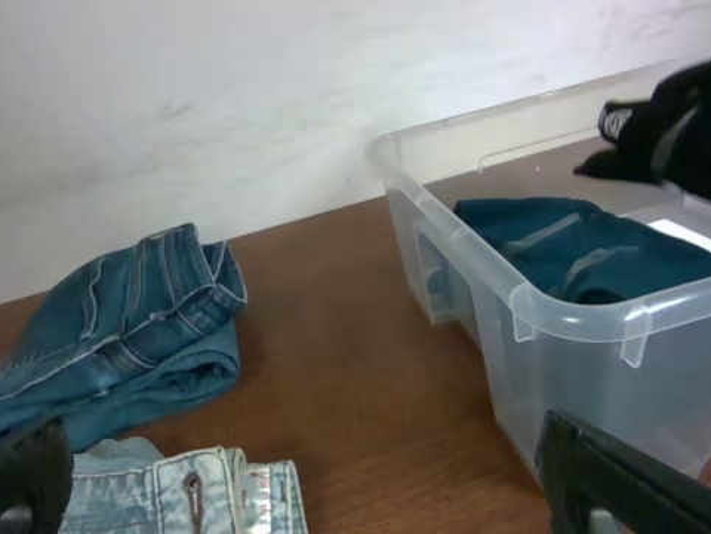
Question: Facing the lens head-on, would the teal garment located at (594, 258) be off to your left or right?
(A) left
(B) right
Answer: A

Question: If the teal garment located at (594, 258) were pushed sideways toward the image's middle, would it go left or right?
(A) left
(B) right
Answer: A

